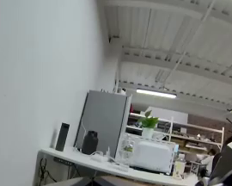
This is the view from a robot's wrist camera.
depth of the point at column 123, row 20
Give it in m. 2.209 m or so.
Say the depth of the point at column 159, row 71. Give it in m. The point at column 159, row 71 sits about 3.470 m away.
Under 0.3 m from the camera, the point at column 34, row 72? No.
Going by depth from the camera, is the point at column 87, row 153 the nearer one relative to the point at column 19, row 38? No.
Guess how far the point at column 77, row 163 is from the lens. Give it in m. It's about 0.710 m away.
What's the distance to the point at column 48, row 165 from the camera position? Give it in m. 0.838 m from the camera.
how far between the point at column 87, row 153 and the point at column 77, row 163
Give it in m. Approximately 0.328 m.
